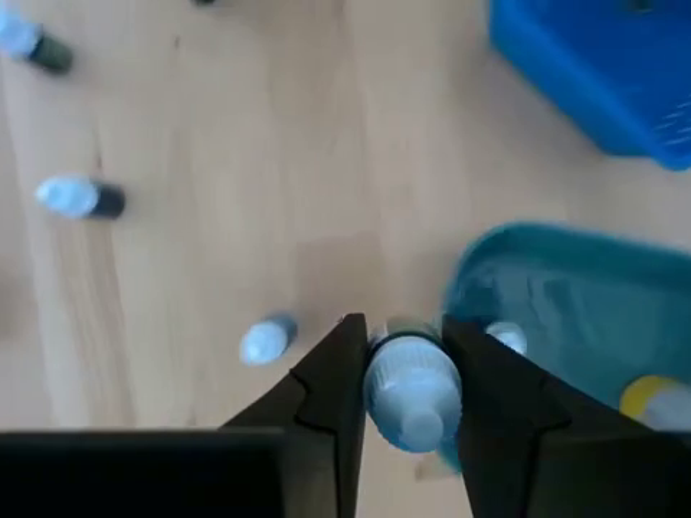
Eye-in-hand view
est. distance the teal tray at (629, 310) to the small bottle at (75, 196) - 26.9 centimeters
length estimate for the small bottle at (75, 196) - 4.3 centimeters
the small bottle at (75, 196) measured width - 1.9 centimeters
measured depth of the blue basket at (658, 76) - 23.1 centimeters
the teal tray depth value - 23.1 centimeters
